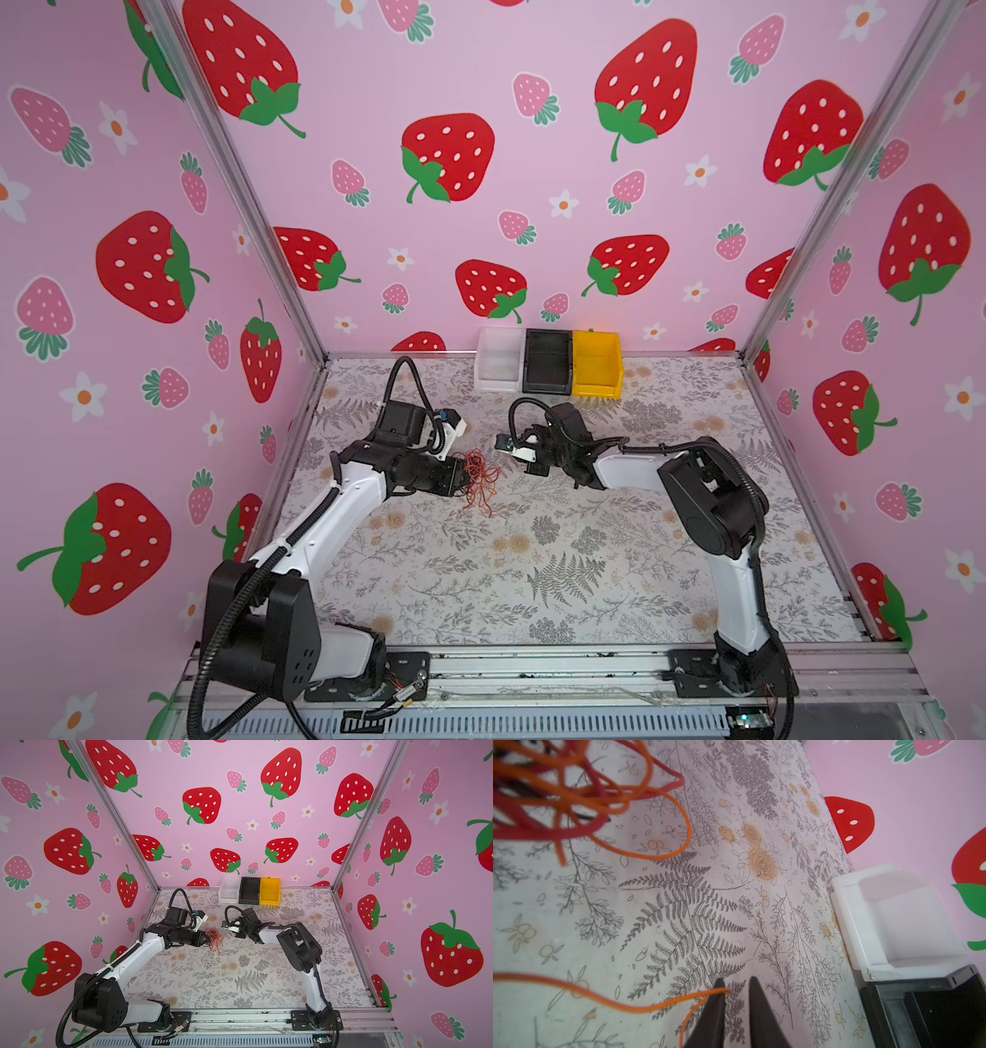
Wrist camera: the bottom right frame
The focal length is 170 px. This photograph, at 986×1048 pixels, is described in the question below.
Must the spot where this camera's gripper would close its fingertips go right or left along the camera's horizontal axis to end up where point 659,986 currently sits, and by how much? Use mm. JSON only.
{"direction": "left", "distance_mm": 52}

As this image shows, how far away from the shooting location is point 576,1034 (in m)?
0.093

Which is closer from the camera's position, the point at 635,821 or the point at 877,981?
the point at 635,821

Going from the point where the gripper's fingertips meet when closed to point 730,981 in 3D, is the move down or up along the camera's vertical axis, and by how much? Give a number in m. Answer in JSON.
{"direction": "down", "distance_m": 0.021}

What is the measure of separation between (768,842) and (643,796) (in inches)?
6.08

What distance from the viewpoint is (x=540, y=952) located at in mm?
97

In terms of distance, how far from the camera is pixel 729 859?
191 mm

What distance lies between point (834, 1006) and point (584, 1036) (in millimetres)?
220

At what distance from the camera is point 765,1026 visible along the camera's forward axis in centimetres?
6.2

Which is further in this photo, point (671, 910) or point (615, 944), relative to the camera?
point (671, 910)

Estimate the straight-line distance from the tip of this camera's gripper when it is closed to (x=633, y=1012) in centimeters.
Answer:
6.8

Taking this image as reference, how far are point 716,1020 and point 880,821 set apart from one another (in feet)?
1.462

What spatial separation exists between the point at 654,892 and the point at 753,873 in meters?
0.108

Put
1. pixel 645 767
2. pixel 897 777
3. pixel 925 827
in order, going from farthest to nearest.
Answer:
1. pixel 897 777
2. pixel 925 827
3. pixel 645 767

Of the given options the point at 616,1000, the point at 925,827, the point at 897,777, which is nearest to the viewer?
the point at 616,1000

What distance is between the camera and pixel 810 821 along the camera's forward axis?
32.6 cm

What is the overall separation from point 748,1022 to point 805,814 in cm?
31.7

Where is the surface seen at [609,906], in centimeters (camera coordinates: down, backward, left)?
(1.1, -12.1, 8.9)

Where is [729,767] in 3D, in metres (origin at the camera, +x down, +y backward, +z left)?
(-0.168, -0.255, 0.010)

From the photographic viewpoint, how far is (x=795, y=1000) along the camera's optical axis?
169mm

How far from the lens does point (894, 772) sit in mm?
332

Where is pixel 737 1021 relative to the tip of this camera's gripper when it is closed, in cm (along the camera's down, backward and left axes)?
(4.7, -4.1, -0.2)

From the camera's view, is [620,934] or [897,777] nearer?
[620,934]

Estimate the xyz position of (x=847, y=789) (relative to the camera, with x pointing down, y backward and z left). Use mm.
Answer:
(-219, -401, -258)

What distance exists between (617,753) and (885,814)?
44.5cm

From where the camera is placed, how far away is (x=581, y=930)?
0.358ft

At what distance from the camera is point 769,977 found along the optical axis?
0.163 metres
